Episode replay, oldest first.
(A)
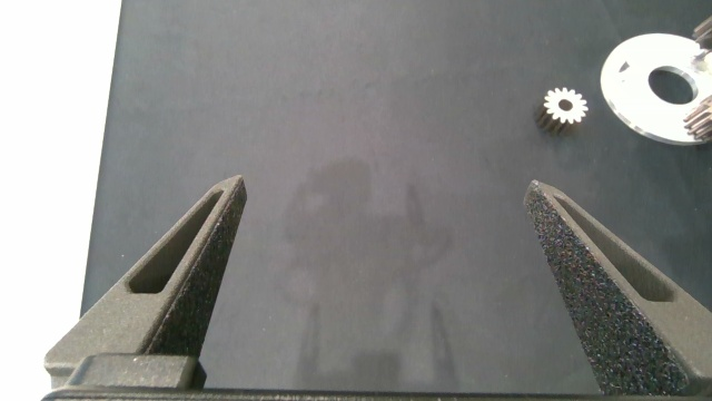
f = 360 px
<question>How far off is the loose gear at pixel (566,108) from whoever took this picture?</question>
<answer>Roughly 370 mm.</answer>
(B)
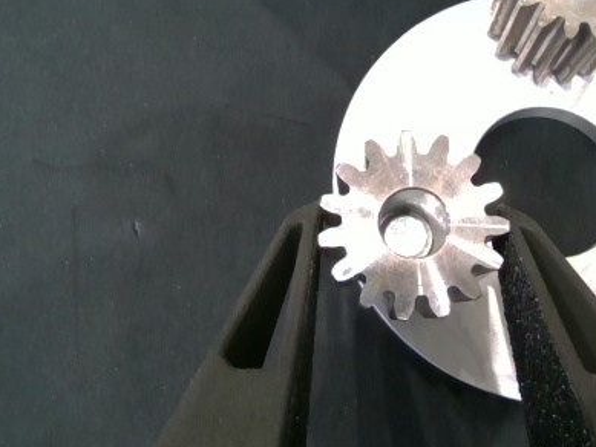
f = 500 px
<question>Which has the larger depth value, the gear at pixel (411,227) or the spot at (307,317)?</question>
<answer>It would be the gear at pixel (411,227).</answer>
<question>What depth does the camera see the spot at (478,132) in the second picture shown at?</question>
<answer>Around 161 mm.</answer>
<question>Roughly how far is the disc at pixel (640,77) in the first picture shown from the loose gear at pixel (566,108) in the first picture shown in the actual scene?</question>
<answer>My estimate is 103 mm.</answer>
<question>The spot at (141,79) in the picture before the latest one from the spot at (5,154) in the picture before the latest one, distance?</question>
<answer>Estimated: 161 mm.</answer>
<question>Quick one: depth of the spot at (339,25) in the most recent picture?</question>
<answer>Around 185 mm.</answer>
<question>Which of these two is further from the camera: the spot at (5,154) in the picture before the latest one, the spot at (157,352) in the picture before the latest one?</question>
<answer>Probably the spot at (5,154) in the picture before the latest one.</answer>
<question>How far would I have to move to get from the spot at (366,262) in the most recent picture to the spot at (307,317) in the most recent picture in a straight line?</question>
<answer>~20 mm</answer>
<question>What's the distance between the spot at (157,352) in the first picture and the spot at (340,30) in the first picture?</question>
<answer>I get 437 mm.</answer>
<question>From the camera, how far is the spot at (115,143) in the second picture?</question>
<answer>Maybe 181 mm.</answer>
